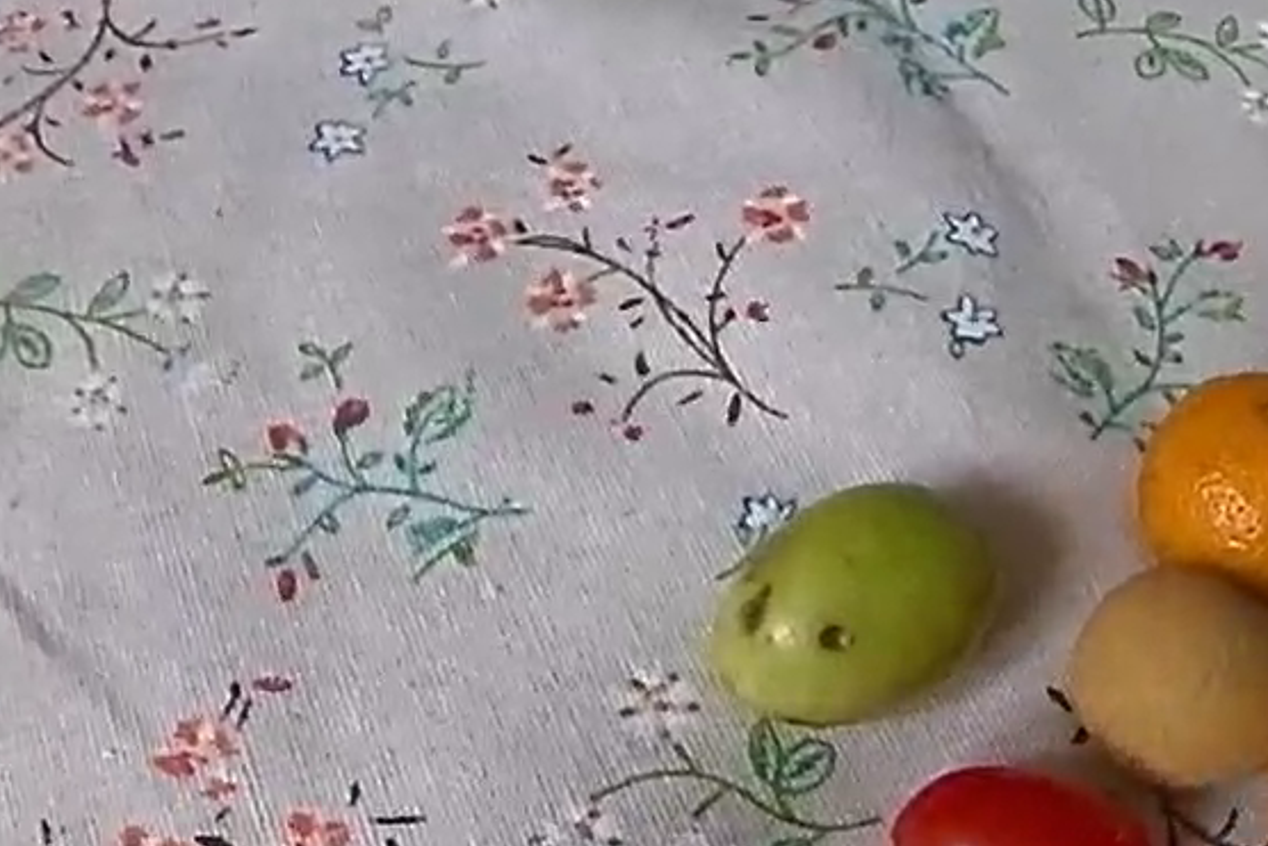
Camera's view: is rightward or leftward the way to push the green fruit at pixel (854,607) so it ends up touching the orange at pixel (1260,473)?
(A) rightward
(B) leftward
A
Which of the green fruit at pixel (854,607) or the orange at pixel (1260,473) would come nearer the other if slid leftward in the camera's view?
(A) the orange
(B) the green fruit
A
